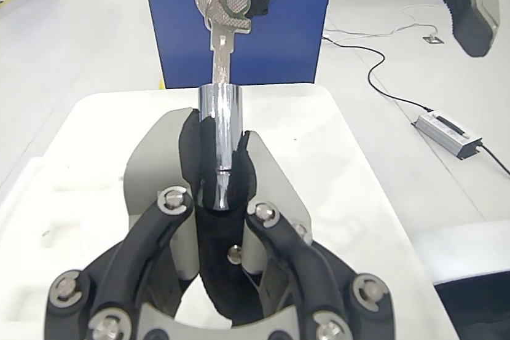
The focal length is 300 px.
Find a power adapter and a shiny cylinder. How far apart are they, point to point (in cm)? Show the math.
Power adapter: at (451, 135), depth: about 130.8 cm
Shiny cylinder: at (219, 101), depth: about 12.0 cm
Difference in the image plane: about 105.9 cm
Depth difference = 130.8 - 12.0 = 118.8 cm
Distance = sqrt(difference in the image plane^2 + depth difference^2) = sqrt(105.9^2 + 118.8^2) = 159.1 cm
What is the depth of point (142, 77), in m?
1.956
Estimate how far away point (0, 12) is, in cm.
334.1
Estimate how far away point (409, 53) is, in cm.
206.7
